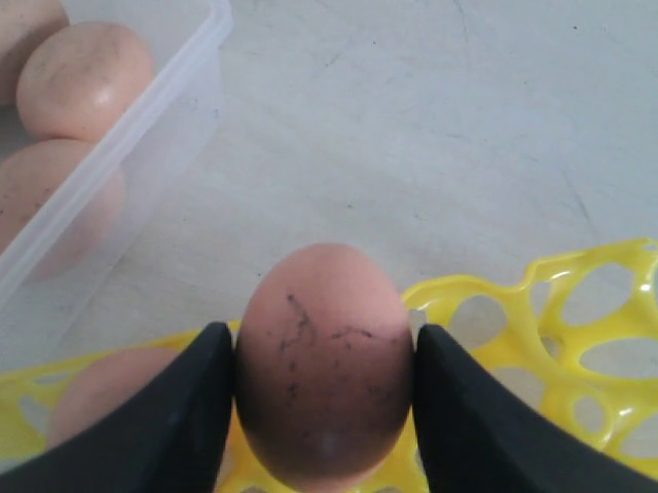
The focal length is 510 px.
how far is the speckled brown egg seen at (324,371) away from the gripper tips
Report lengths in centimetres. Tell me briefly.
=> roughly 2.2 centimeters
